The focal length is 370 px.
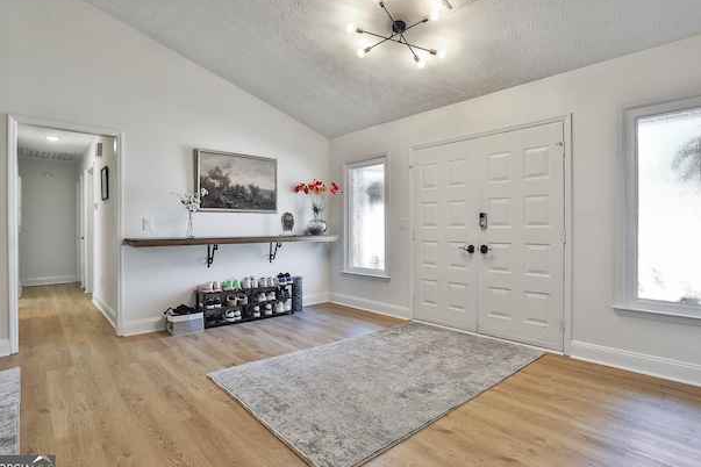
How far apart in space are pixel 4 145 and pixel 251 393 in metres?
3.04

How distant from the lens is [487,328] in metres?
3.74

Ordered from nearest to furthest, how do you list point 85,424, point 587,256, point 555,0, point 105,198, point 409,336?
1. point 85,424
2. point 555,0
3. point 587,256
4. point 409,336
5. point 105,198

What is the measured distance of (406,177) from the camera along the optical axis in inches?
175

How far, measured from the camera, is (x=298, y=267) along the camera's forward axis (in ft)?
17.1

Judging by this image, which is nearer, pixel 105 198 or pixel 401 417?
pixel 401 417

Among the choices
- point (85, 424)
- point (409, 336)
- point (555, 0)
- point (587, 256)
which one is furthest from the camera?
point (409, 336)

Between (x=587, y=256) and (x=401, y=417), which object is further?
(x=587, y=256)

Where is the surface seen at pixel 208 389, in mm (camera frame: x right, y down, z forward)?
(-970, 1070, 2548)

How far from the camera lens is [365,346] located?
3436 mm

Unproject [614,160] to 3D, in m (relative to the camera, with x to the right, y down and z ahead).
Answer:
(2.10, -0.58, 2.93)

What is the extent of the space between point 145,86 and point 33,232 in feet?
16.9

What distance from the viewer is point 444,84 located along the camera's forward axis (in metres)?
3.70

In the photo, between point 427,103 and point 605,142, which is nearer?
point 605,142

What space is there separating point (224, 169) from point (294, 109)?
1.22m

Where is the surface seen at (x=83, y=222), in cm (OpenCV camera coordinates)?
(-491, -20, 684)

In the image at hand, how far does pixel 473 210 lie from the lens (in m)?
3.82

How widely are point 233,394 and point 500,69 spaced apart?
342cm

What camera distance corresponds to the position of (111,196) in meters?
4.36

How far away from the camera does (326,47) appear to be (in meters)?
3.54

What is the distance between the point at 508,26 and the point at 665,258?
2.11 meters

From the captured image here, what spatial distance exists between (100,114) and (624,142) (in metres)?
4.69

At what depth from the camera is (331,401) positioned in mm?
2360
